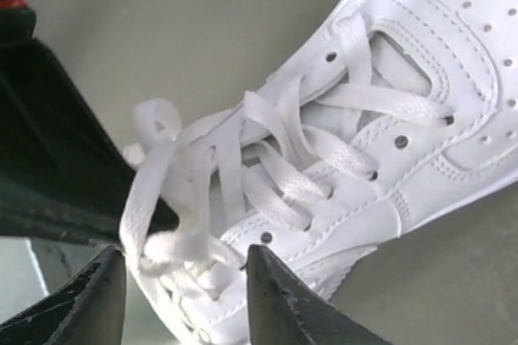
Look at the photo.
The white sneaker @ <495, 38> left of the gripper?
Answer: no
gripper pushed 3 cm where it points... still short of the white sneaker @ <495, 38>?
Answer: yes
